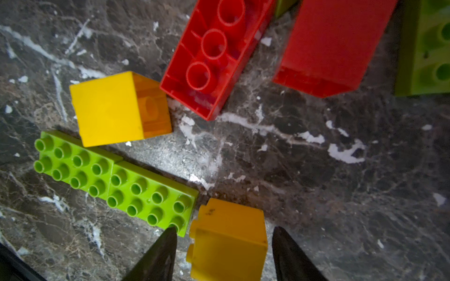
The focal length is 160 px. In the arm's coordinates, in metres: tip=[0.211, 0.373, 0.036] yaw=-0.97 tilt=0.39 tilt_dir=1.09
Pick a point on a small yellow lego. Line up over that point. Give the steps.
Small yellow lego: at (228, 240)
Going straight down, the gripper lands at: (221, 235)
Offset right in the picture: about 0.007 m
Offset up in the picture: about 0.009 m, after correcting for the viewing angle (in raw pixels, the point is below the landing spot)
Picture right, in the arm's axes = (cos(yaw), sin(yaw)) = (cos(-0.97), sin(-0.97)) = (0.565, -0.825)
Picture up, in the arm's axes = (-sin(yaw), cos(yaw)) = (0.825, 0.565)
Move = offset right * picture right + offset up * picture up = 0.007 * (0.565, -0.825) + 0.009 * (0.825, 0.565) = (0.011, -0.001) m
New position = tip + move = (0.211, 0.373) + (0.011, -0.001) = (0.222, 0.372) m
Length of the move = sqrt(0.011^2 + (-0.001)^2) = 0.011 m
Lined up to begin with (within 0.02 m)? 0.011 < 0.02, so yes
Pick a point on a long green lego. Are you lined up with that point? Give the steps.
Long green lego: at (114, 179)
Going straight down, the gripper lands at: (221, 235)
Offset right in the picture: about -0.078 m
Offset up in the picture: about 0.026 m
Picture right, in the arm's axes = (cos(yaw), sin(yaw)) = (cos(-0.97), sin(-0.97)) = (0.565, -0.825)
Picture up, in the arm's axes = (-sin(yaw), cos(yaw)) = (0.825, 0.565)
Move = offset right * picture right + offset up * picture up = -0.078 * (0.565, -0.825) + 0.026 * (0.825, 0.565) = (-0.023, 0.079) m
New position = tip + move = (0.211, 0.373) + (-0.023, 0.079) = (0.188, 0.452) m
Length of the move = sqrt((-0.023)^2 + 0.079^2) = 0.082 m
Lined up (within 0.02 m)? 0.082 >= 0.02, so no
